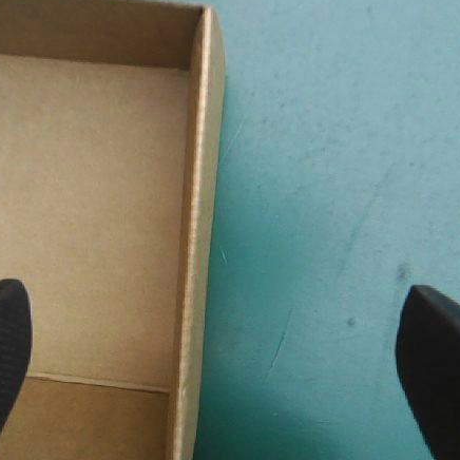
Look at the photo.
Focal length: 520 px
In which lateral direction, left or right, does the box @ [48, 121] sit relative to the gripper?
My answer: left.

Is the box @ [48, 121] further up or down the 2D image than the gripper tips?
The box @ [48, 121] is further up in the 2D image.

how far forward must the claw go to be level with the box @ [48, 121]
178 mm in the pointing direction.

